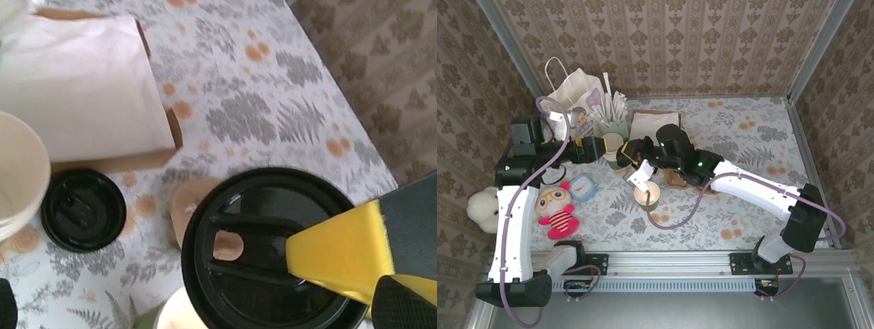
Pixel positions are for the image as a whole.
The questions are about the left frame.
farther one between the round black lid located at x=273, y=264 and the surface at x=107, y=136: surface at x=107, y=136
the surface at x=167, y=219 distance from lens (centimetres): 49
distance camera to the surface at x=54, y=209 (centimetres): 38
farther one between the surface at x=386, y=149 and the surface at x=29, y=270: surface at x=386, y=149
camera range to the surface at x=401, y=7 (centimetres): 81
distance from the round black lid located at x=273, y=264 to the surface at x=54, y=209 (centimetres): 29
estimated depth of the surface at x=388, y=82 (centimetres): 86
